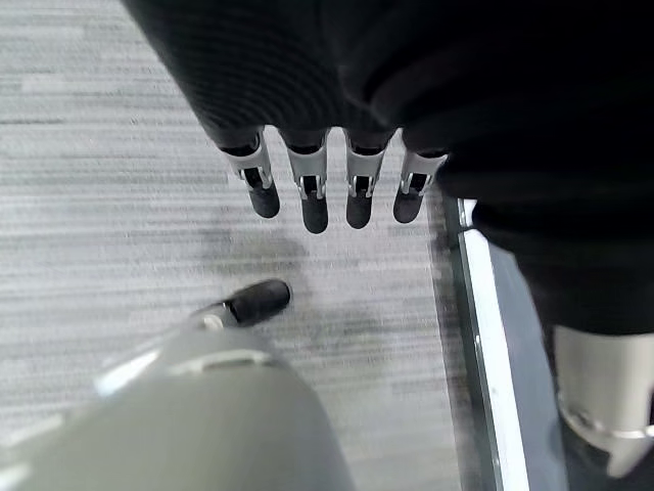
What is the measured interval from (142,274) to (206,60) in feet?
1.826

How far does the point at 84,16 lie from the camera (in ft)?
1.801

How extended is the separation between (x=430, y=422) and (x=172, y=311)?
493mm

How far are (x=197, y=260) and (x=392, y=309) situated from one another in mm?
354

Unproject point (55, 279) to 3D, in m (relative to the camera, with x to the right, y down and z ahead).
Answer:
(-0.451, 0.026, 0.519)

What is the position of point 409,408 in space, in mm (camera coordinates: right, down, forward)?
(135, 261, 577)

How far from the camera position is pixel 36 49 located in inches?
21.03

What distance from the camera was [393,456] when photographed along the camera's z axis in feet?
1.869

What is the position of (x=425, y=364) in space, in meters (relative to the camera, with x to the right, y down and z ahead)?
(0.167, 0.184, 0.585)

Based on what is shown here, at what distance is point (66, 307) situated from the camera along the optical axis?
51.9cm

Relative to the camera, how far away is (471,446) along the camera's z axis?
1.924 feet

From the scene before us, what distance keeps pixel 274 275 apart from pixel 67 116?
1.422 feet

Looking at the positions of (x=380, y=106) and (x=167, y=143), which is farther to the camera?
(x=167, y=143)

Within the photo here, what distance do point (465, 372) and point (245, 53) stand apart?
2.084 ft

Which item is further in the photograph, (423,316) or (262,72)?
(423,316)

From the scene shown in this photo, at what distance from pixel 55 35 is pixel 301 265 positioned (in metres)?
0.577

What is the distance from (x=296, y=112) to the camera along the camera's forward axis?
0.079 metres

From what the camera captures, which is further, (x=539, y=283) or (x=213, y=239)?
(x=213, y=239)

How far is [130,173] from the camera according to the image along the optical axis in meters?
0.541

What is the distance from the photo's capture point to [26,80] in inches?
20.82

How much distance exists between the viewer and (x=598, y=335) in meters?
0.067
